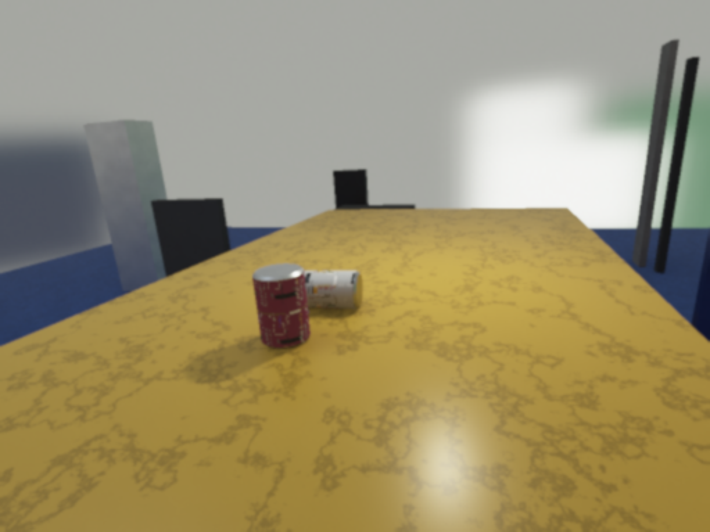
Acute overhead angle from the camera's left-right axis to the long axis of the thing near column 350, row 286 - 12°
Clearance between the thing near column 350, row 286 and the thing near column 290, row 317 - 6 cm
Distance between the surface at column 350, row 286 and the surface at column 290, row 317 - 14 cm
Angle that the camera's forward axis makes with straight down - 74°
